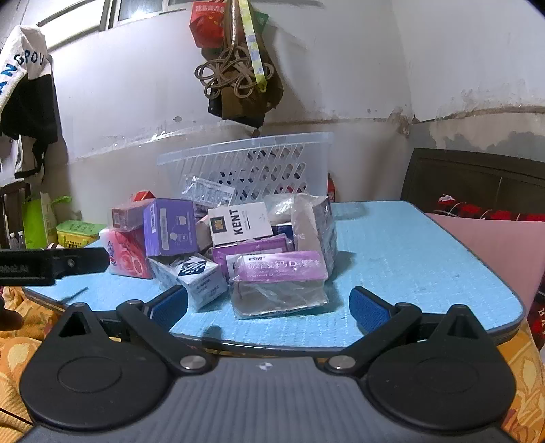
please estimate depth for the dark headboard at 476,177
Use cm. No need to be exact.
73 centimetres.
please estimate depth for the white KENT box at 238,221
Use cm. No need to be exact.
23 centimetres.
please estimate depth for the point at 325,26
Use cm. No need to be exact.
96 centimetres.
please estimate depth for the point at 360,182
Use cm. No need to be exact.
120 centimetres.
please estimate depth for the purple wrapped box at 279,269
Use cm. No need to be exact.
16 centimetres.
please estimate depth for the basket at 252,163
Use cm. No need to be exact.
34 centimetres.
